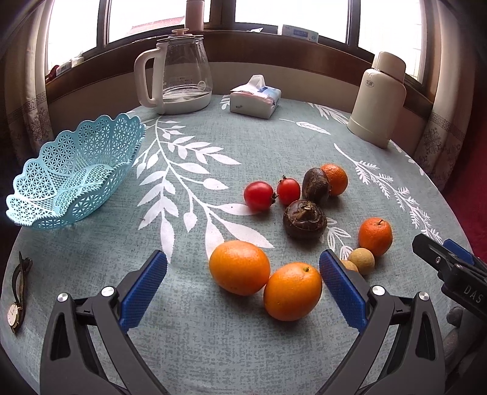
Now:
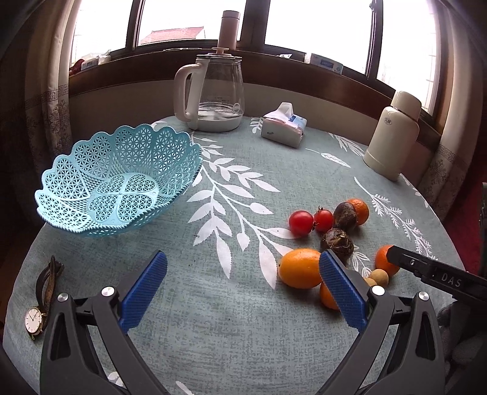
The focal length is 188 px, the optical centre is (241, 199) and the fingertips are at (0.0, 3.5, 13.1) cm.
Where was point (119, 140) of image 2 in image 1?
[81, 135]
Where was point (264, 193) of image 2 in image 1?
[222, 167]
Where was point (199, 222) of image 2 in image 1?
[148, 204]
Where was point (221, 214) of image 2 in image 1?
[170, 193]
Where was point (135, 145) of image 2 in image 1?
[96, 137]
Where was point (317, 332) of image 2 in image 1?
[271, 331]
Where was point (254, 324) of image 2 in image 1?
[191, 317]
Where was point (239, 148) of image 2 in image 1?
[202, 124]
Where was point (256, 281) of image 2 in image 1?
[199, 266]
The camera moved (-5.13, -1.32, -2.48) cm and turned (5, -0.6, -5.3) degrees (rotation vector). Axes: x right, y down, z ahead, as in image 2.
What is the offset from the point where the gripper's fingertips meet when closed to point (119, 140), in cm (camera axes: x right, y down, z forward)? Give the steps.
Same point in image 1: (81, 135)
Lens distortion: too large to triangulate
Estimated depth ~ 23.9 cm
Right of the camera ~ -19.4 cm
Down from the camera ~ -9.3 cm
From the fingertips = (right, down, depth) - fingertips = (-19.4, -9.3, 23.9) - (0.0, 3.5, 13.1) = (-19.4, -12.8, 10.8) cm
Between the fingers? no
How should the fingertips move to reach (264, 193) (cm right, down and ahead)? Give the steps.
Same point in image 1: (222, 167)
Lens distortion: small
With the camera's turn undone = (222, 167) rotated by (-5, 0.6, 5.3) degrees = (226, 182)
Parallax in x = 226 - 264 = -38 px
Pixels from centre = 226 - 241 = -15 px
Depth = (focal length * move right - pixels from centre * move ahead) / parallax = (188 * (-5.13) - (-15) * (-2.48)) / (-38) = (-964.44 - 37.2) / (-38) = -1001.64 / (-38) = 26.4 cm
Right of the camera = (x - centre x) * depth / focal length = (264 - 241) * 26.4 / 188 = 3.2 cm
Down from the camera = (y - centre y) * depth / focal length = (193 - 199) * 26.4 / 188 = -0.8 cm
From the fingertips = (right, down, depth) - fingertips = (3.2, -0.8, 26.4) - (0.0, 3.5, 13.1) = (3.2, -4.3, 13.3) cm
Between the fingers? no
